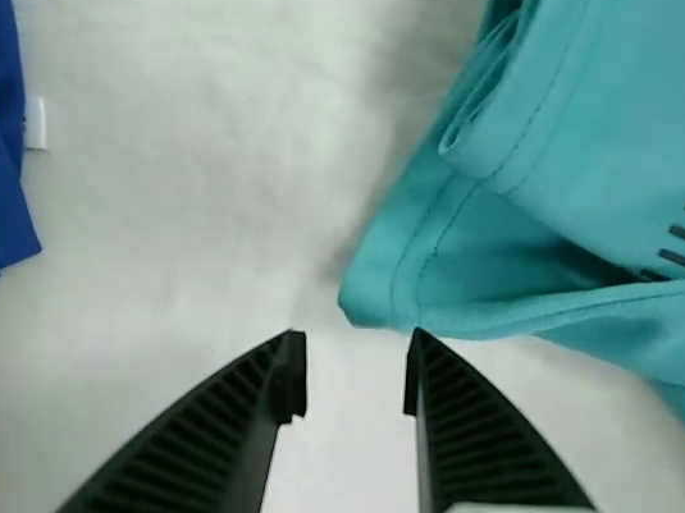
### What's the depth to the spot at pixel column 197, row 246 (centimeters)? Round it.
16 centimeters

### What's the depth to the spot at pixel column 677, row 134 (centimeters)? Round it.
13 centimeters

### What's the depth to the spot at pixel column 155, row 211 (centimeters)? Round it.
16 centimeters

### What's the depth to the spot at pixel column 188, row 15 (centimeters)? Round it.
15 centimeters

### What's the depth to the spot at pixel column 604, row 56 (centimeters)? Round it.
12 centimeters

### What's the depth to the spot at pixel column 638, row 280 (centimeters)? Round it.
14 centimeters

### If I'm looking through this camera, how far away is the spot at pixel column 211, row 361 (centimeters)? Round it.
17 centimeters

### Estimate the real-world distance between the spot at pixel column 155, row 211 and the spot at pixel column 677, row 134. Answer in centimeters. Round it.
13 centimeters

